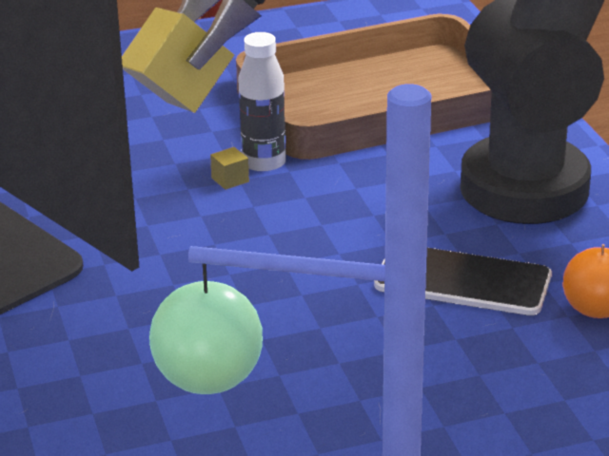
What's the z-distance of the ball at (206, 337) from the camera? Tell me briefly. 3.0 feet or so.
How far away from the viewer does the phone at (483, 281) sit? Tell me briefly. Looks like 4.8 feet.
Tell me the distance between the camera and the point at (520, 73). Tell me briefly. 4.8 feet.
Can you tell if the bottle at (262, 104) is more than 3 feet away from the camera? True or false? true
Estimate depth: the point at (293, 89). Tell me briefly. Approximately 5.8 feet.
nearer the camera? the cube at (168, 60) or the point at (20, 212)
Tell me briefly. The cube at (168, 60) is in front.
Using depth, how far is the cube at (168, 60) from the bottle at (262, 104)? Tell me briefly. 0.8 feet or so.
